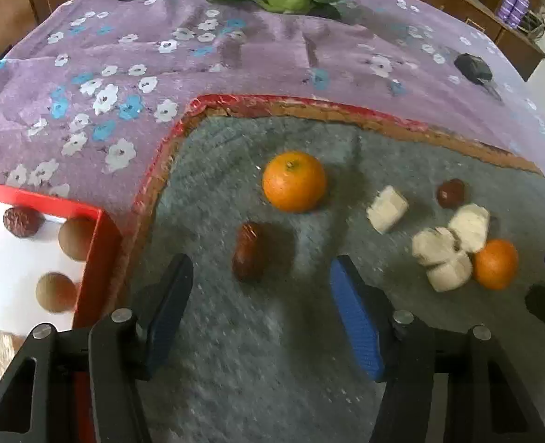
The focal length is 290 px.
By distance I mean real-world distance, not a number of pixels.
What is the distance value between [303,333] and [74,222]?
128mm

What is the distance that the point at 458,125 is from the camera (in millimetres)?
224

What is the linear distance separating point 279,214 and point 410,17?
45.9cm

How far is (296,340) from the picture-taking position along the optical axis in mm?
130

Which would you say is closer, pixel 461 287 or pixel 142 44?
pixel 461 287

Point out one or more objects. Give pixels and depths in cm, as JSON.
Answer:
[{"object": "purple flowered cloth", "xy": [116, 84], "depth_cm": 19.4}, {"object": "grey mat", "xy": [265, 377], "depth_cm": 12.0}, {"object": "dark red date", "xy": [248, 252], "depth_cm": 13.4}]

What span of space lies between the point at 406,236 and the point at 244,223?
100mm

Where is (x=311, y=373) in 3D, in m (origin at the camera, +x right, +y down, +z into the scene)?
(0.019, 0.073, 0.123)

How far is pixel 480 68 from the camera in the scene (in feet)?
0.894

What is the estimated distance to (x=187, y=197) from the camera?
0.505ft

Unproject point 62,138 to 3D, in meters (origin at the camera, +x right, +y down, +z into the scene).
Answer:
(-0.159, -0.058, 0.167)

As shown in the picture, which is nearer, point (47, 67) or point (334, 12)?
point (47, 67)

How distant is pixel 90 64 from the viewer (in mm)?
206

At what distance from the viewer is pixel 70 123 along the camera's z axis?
6.84 inches

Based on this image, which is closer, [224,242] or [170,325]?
[170,325]

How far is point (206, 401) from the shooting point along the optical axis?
11.0 centimetres

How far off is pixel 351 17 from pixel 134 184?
0.351 metres

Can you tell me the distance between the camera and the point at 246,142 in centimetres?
17.2
